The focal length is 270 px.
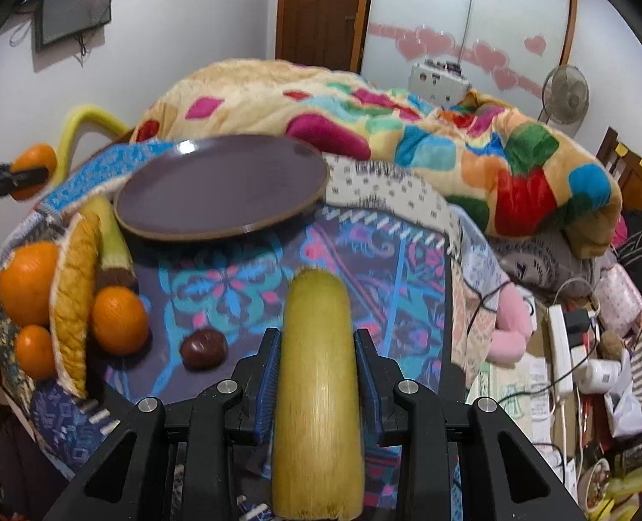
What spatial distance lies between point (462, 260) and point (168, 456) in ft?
1.332

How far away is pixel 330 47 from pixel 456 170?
238.9 centimetres

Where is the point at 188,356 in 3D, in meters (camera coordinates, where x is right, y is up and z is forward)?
(-0.066, -0.047, 0.114)

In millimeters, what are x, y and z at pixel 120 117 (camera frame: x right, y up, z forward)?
(-1064, 789, 969)

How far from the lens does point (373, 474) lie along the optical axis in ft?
0.293

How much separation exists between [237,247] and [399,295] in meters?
0.112

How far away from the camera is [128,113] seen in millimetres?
1009

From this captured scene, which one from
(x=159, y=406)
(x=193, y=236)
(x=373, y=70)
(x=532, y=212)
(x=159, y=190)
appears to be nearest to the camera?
(x=159, y=406)

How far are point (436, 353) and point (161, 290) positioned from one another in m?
0.171

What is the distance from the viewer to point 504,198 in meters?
0.396

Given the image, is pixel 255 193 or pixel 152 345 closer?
pixel 152 345

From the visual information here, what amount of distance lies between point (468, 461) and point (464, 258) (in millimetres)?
361

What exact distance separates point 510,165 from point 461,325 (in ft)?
1.689

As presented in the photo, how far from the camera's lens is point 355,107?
0.595 metres

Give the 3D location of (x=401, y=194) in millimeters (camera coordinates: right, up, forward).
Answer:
(74, 61, 232)

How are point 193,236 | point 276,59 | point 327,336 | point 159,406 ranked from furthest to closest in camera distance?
point 276,59
point 193,236
point 327,336
point 159,406

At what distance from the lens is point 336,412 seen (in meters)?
0.073

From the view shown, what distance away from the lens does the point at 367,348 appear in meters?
0.096

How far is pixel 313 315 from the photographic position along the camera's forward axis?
103 mm

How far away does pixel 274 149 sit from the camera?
268 mm

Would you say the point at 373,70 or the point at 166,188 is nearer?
the point at 166,188

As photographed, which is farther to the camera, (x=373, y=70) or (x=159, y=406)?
(x=373, y=70)

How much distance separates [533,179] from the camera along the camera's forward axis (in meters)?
0.381
